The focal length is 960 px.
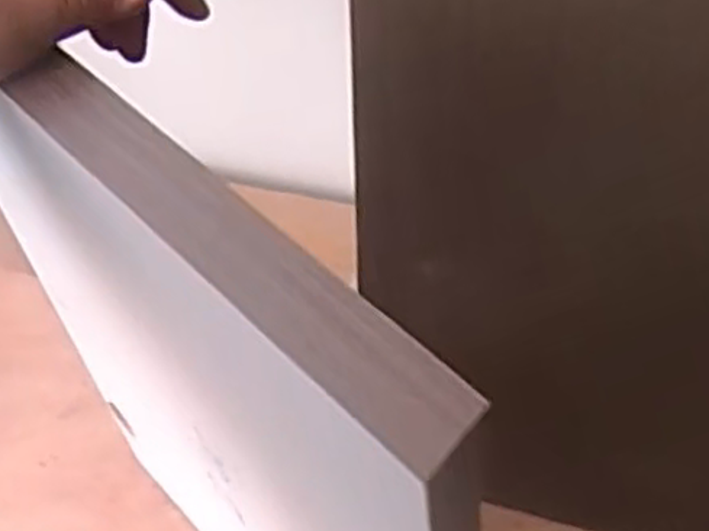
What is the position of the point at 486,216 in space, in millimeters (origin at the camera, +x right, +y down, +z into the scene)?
(87, -32, 623)

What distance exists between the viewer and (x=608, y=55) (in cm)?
53.9

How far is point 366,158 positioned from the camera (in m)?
0.64

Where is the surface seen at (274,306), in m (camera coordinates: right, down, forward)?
(-0.024, 0.013, 0.307)

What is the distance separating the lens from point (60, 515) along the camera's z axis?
790mm

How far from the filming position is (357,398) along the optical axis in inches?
10.98

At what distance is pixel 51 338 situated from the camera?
35.74 inches

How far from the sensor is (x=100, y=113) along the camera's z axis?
0.37 m

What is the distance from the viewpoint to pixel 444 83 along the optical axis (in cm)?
59.0

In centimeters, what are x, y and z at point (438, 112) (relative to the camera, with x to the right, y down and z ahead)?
(5.4, -9.5, 60.2)

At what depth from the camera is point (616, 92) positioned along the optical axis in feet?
1.81

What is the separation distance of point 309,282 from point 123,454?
0.56 meters

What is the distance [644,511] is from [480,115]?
1.053 ft

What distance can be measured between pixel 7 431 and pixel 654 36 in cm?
61.7

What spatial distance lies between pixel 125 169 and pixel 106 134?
0.70 inches

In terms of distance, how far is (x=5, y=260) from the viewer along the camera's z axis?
3.263 ft
